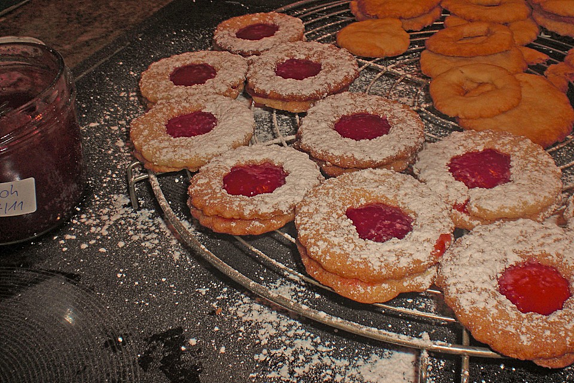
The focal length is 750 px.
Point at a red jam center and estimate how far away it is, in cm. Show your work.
Location: (534, 287)
Edges: (498, 278), (570, 296)
Size in the image = sqrt((570 - 498)^2 + (296 - 278)^2) = 74 px
Actual size: about 2.3 cm
Distance = focal length * actual size / size in the image = 750 * 2.3 / 74 = 23.3 cm
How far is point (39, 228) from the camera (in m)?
0.303
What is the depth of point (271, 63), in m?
0.340
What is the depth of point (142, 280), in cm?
28.9
